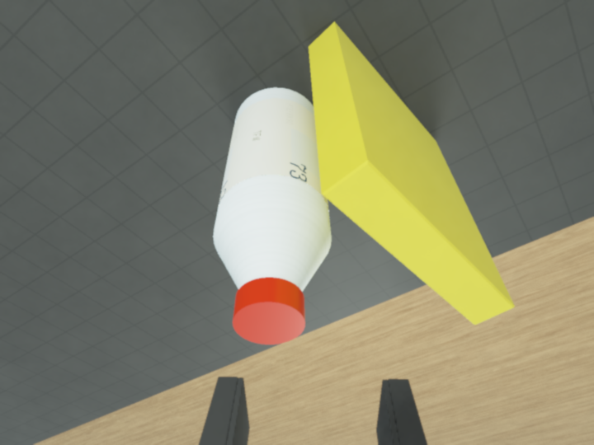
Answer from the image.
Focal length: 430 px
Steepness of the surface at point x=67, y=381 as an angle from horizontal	0°
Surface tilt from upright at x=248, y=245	27°
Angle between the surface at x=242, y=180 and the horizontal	89°
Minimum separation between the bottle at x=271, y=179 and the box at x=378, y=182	2.4 cm
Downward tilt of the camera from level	48°
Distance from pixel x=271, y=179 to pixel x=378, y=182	6.9 cm
